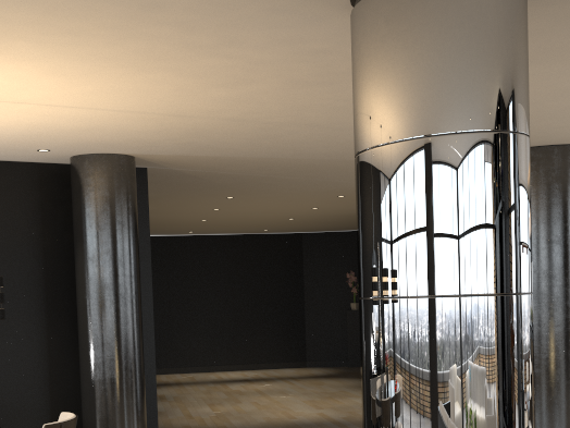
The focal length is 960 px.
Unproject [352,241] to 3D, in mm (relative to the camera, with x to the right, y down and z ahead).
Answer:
(1369, 554, 19444)

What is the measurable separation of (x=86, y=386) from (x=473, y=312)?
5.31 m

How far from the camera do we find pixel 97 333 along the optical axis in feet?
26.5

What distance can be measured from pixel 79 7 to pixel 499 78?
5.85 ft

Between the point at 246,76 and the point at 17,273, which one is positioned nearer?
the point at 246,76

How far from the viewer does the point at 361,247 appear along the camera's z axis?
13.0ft

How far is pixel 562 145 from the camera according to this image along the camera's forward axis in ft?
28.0

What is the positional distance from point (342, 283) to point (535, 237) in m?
11.0

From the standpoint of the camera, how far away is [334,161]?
361 inches

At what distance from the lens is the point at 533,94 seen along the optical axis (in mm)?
6301

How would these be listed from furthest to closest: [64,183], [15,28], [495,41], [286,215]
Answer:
[286,215] > [64,183] > [15,28] > [495,41]

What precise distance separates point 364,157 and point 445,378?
0.97 m

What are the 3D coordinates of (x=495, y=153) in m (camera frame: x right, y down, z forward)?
(0.77, -0.22, 3.55)

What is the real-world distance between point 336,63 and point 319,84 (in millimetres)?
506

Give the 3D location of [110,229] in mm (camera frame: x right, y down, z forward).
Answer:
(-1467, 134, 8157)

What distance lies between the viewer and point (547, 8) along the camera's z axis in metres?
4.41

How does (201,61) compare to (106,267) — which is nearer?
(201,61)

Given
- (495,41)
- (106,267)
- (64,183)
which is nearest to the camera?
(495,41)

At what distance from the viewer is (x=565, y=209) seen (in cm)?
849

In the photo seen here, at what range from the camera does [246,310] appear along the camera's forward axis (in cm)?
1923

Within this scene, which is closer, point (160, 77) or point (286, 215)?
point (160, 77)

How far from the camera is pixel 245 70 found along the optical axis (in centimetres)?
540

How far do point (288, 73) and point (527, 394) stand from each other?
8.52ft
